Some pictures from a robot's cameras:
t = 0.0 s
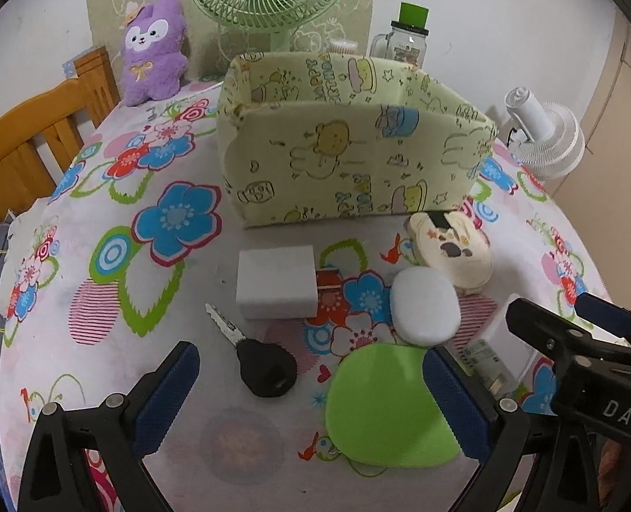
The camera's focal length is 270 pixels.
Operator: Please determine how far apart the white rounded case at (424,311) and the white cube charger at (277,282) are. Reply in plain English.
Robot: Close to 0.090 meters.
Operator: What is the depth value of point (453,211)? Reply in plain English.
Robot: Estimated at 0.219 meters.
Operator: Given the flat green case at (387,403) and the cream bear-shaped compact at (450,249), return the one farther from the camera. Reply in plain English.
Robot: The cream bear-shaped compact is more distant.
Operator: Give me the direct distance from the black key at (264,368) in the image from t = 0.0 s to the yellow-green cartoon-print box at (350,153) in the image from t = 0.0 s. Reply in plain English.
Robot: Roughly 0.132 meters.
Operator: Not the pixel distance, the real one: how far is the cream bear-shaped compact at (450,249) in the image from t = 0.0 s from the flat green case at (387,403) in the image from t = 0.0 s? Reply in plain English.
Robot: Around 0.127 meters, point to point.
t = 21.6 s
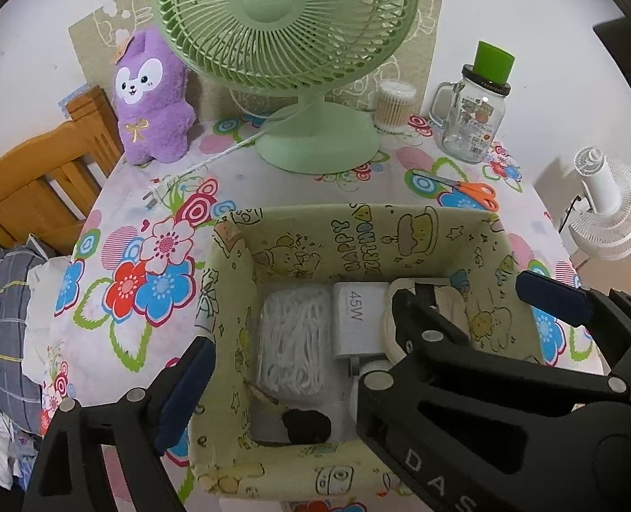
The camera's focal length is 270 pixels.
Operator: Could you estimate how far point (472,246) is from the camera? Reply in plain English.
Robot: The camera is 0.184 meters from point (472,246).
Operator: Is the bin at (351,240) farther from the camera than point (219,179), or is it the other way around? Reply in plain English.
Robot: Point (219,179) is further.
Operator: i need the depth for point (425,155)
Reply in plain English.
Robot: It's about 0.348 meters away.
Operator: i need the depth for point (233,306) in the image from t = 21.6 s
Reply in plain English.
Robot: I'd estimate 0.159 meters.
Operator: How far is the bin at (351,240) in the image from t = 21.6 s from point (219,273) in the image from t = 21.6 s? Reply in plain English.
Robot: About 0.086 meters, straight-line.
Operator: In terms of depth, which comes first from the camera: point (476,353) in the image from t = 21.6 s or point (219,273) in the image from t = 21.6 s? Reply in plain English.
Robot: Point (476,353) in the image from t = 21.6 s is the nearer one.
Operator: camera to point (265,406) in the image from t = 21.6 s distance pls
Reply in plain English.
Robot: Somewhere near 0.170 meters.
